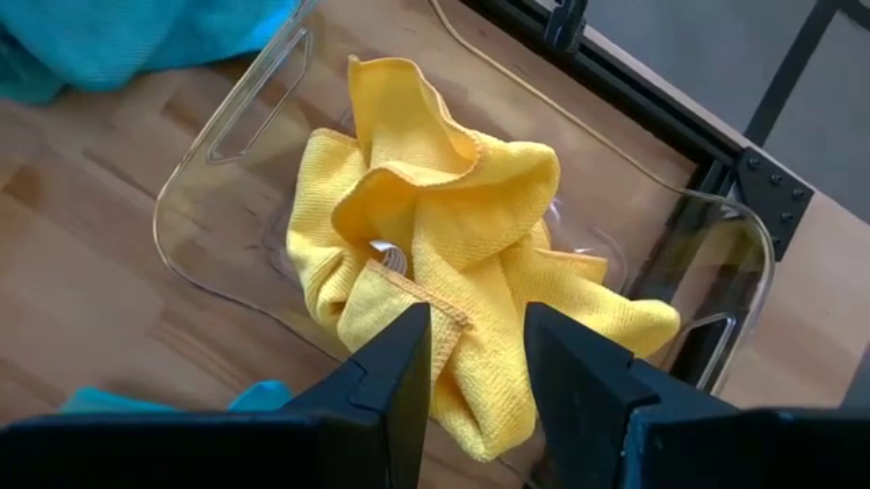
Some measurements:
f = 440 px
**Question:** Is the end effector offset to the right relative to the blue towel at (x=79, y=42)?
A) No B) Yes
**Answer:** B

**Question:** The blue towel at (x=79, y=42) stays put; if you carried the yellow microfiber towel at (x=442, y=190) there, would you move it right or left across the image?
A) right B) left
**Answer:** B

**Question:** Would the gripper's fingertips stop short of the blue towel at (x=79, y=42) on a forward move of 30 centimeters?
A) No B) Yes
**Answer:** A

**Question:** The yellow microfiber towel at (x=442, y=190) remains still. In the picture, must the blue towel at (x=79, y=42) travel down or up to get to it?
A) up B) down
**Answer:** B

